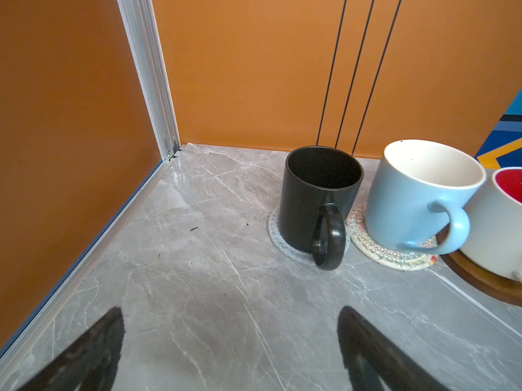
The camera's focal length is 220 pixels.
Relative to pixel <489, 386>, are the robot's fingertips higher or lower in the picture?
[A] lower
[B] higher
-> B
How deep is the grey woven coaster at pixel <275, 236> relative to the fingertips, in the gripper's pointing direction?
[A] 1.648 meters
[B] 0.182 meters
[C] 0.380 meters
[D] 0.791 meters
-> B
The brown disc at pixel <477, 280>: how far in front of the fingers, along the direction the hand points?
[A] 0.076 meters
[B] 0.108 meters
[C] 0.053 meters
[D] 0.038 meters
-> B
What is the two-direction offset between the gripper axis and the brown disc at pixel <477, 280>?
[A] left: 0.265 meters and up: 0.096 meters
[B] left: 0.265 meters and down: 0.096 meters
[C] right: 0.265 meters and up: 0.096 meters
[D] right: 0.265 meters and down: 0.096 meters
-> D
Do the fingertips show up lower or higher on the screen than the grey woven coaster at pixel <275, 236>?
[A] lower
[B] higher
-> A
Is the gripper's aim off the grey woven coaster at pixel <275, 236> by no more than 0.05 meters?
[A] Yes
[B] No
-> B
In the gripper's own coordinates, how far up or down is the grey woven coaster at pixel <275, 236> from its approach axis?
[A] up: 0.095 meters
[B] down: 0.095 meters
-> B
